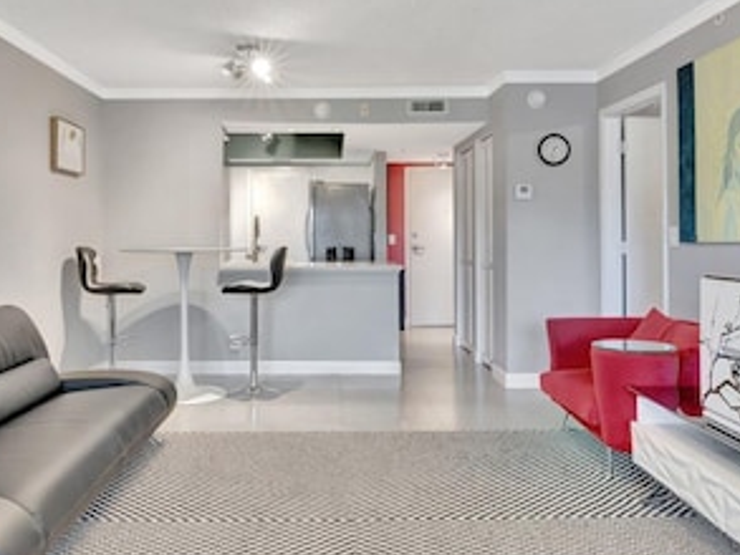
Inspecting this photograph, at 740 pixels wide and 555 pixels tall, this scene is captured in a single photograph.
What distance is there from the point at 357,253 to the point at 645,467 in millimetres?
4504

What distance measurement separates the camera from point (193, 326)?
558 centimetres

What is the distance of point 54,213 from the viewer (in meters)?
4.44

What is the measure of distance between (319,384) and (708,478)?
3289 mm

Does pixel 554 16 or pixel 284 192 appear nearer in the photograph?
pixel 554 16

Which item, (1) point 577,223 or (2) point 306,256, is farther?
(2) point 306,256

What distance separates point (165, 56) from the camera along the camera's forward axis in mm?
4395

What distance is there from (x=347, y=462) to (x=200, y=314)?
2637 millimetres

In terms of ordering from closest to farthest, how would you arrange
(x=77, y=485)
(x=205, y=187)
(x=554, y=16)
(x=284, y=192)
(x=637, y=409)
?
(x=77, y=485) → (x=637, y=409) → (x=554, y=16) → (x=205, y=187) → (x=284, y=192)

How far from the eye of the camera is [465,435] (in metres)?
3.95

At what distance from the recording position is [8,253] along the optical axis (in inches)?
149

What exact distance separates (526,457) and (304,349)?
102 inches

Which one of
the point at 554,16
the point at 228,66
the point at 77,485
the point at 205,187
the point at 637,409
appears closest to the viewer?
the point at 77,485

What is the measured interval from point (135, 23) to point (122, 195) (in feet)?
6.71

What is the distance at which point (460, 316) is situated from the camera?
23.9ft

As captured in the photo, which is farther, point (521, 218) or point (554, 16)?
point (521, 218)

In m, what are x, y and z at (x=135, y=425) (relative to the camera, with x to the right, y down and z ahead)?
(-1.11, 0.68, 2.96)

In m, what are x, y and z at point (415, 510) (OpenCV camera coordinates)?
(0.18, 1.00, 2.86)

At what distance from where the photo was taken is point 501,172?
527 centimetres

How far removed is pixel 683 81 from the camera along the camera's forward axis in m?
3.87

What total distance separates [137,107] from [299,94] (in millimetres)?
1422

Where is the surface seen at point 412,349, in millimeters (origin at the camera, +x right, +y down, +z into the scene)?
(435, 768, 7154)

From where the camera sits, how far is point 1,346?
3.12 meters
